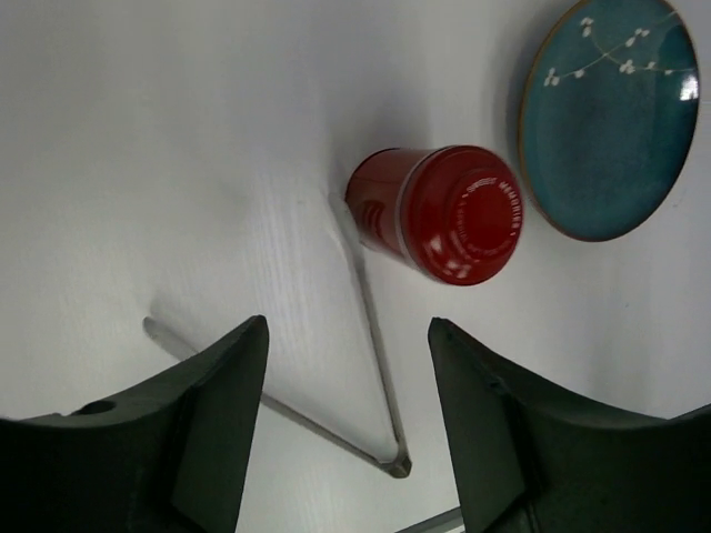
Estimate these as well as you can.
more distant of the lid / the blue-grey round plate	The blue-grey round plate.
the lid span across	7 cm.
3D distance between the blue-grey round plate near column 611, row 106 and the lid near column 462, row 205	27 cm.
